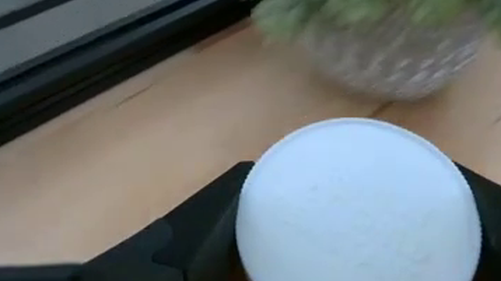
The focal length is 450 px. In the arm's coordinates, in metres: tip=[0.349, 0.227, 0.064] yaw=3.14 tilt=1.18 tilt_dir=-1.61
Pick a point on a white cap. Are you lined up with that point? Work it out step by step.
White cap: pixel (357, 228)
Where the gripper would land if it went straight down: (352, 184)
Error right in the image: about -0.002 m
Error up in the image: about -0.020 m
Image right, in the arm's axes = (cos(yaw), sin(yaw)) = (cos(3.14), sin(3.14)) = (-1.000, 0.002)
Image up, in the arm's axes = (-sin(yaw), cos(yaw)) = (-0.002, -1.000)
Move = error right * image right + error up * image up = -0.002 * (-1.000, 0.002) + (-0.020) * (-0.002, -1.000) = (0.002, 0.020) m
Target = tip + move = (0.349, 0.227) + (0.002, 0.020) = (0.351, 0.247) m
Length of the move = sqrt(0.002^2 + 0.020^2) = 0.02010 m
Lined up (within 0.02 m)? 0.02010 >= 0.02, so no
